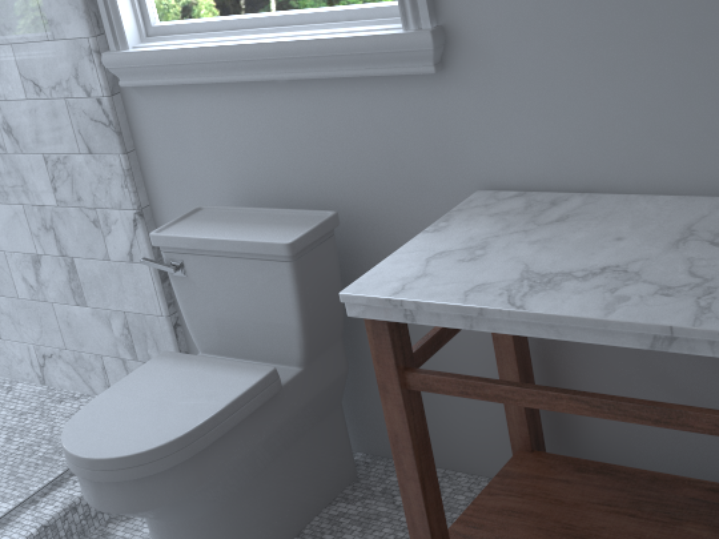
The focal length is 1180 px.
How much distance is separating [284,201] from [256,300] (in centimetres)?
31

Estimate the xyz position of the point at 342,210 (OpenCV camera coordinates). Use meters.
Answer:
(-0.04, -0.14, 2.84)

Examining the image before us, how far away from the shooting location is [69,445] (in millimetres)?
2500

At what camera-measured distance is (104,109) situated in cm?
312

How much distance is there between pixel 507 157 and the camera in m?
2.52

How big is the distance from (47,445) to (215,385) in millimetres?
2828

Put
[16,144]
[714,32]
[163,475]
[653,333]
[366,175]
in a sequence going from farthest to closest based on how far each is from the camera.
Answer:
1. [16,144]
2. [366,175]
3. [163,475]
4. [714,32]
5. [653,333]

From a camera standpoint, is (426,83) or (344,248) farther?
(344,248)

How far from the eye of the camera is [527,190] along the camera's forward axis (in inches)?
99.4

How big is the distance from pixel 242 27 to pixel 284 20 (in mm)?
132

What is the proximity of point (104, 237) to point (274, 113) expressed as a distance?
295 cm

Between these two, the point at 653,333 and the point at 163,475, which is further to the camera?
the point at 163,475

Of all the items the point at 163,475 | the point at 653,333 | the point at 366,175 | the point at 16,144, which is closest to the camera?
the point at 653,333

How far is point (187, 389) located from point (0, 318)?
313 cm

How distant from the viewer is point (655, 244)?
6.95 feet

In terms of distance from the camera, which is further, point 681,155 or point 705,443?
point 705,443

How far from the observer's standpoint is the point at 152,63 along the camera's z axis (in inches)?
116

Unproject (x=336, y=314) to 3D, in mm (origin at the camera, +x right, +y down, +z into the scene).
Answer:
(-56, 107, 2811)

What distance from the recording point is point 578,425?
2.71 meters

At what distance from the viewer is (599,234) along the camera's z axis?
86.9 inches

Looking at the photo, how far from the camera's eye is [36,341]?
18.2ft

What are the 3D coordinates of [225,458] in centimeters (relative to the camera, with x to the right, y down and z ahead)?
(-29, 41, 256)

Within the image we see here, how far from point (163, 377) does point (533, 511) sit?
88 cm
